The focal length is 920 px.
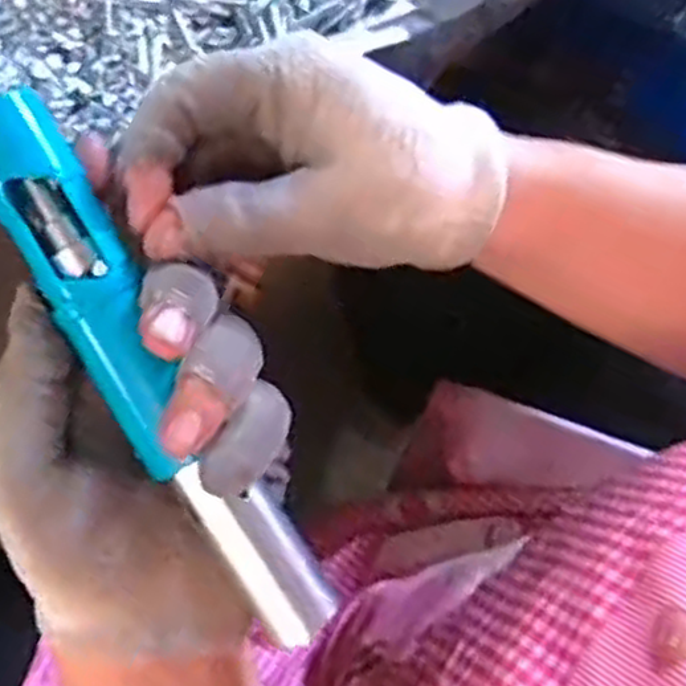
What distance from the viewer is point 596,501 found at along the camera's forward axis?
1.073 ft

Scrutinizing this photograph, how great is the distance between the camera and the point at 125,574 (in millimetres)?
259

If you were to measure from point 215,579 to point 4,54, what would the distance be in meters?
0.224

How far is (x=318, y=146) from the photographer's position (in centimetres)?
26.7

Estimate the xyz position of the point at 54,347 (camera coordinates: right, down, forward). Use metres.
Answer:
(-0.083, 0.001, 0.256)

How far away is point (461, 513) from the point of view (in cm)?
56.0

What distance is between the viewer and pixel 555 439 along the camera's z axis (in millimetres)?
535

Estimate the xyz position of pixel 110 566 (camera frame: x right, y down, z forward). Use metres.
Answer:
(-0.065, 0.060, 0.256)

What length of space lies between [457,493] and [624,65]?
372mm

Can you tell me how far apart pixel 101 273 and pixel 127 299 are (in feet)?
0.036

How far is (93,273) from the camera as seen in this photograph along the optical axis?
253 millimetres

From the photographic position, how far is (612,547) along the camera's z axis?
0.971ft

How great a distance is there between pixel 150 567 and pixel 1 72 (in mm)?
207

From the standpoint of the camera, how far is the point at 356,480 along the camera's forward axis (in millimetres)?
985

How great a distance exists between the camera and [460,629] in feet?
1.057

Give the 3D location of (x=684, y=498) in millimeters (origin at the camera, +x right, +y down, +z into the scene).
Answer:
(93, 41, 293)
